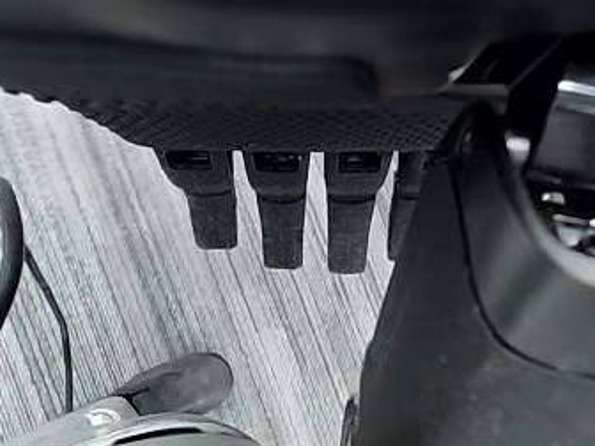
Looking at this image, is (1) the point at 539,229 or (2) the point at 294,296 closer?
(1) the point at 539,229

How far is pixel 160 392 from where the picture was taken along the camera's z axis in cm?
52.6

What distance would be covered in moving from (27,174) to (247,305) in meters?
0.272

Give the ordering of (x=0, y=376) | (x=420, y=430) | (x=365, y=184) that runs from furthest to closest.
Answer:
(x=0, y=376) > (x=365, y=184) > (x=420, y=430)

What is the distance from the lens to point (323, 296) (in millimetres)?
624

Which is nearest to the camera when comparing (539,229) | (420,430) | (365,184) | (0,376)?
(539,229)

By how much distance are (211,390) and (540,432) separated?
0.523 meters

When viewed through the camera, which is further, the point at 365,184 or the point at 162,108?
the point at 365,184

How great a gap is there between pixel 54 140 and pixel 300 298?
320 millimetres

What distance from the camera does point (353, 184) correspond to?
13.3cm

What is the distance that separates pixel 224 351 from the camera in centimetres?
59.9

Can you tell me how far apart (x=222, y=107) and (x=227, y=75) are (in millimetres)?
19

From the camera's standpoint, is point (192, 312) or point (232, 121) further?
point (192, 312)

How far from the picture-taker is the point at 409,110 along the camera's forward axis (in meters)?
0.078

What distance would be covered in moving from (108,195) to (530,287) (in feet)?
1.960

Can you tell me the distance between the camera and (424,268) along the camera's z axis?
0.207 ft

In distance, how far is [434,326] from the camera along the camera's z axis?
0.205 feet

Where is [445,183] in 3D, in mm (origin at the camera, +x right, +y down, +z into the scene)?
(17, -4, 59)

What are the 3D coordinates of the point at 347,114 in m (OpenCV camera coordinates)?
(0.008, -0.016, 0.080)

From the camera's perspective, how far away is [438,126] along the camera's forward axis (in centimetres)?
8.1

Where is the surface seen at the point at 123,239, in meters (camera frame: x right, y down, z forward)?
(-0.189, 0.019, 0.597)

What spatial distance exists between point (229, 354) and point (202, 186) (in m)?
0.484

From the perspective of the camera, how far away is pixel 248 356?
1.976ft
